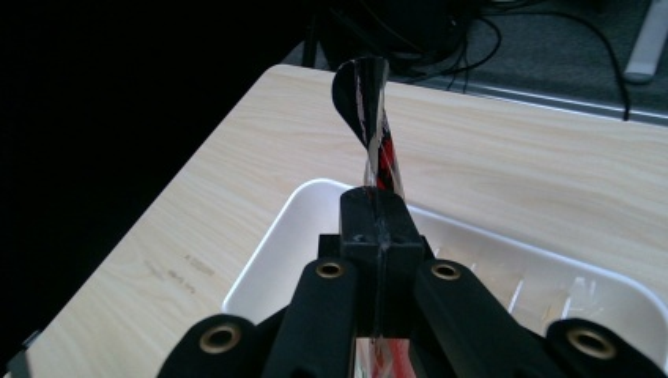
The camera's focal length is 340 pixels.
Judging by eye, the surface at x=148, y=213 is 0.457 m from the camera.
Between the surface at x=315, y=74 and the surface at x=194, y=262, the nearer to the camera turns out to be the surface at x=194, y=262.
Of the surface at x=339, y=147 and the surface at x=292, y=329, the one sitting further away is the surface at x=339, y=147.
Weighing the surface at x=667, y=200 against the surface at x=500, y=315 for camera distance, the nearer is the surface at x=500, y=315.
The 3D distance between the surface at x=667, y=200 and the surface at x=315, y=74 comes to 0.405 m.
